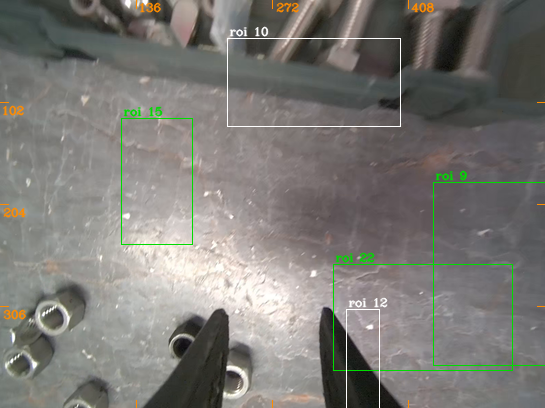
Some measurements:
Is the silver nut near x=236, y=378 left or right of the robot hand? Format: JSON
{"result": "left"}
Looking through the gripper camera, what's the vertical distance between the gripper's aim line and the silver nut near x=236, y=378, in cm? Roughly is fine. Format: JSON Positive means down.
{"down_cm": 9}
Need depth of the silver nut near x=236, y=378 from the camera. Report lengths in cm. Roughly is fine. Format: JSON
{"result_cm": 16}
